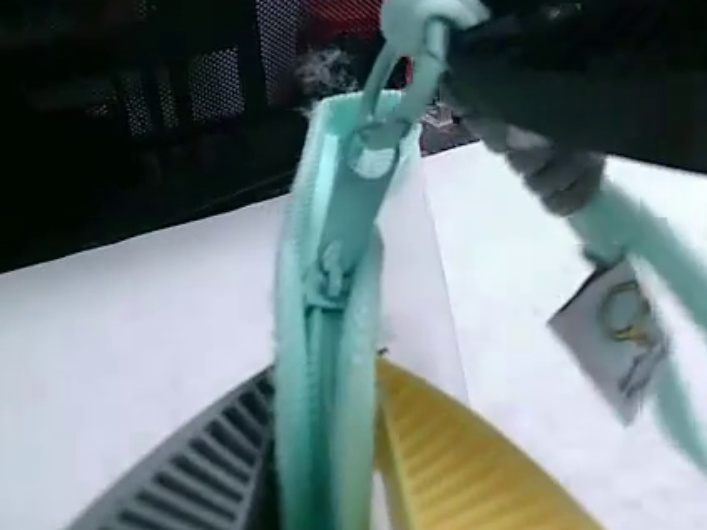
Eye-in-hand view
(1) Let me know the depth of the point at <244, 330>. Give it in millimeters.
Solution: 461
(2) From the camera's viewpoint, is the point at <144, 186> closer in than the point at <694, 81>?
Solution: no
(3) Assess if the point at <482, 295> is at a larger distance from the camera than the point at <310, 29>.
Solution: no
(4) Distance of the point at <142, 35> relative to the point at <694, 81> in millimeters?
Solution: 564
(5) Which is the more distant of the point at <208, 475> and the point at <142, 35>?
Solution: point at <142, 35>
(6) If you measured straight from the point at <144, 186> to the point at <482, 295> with a ruler, what would you get in millimeters?
Solution: 353
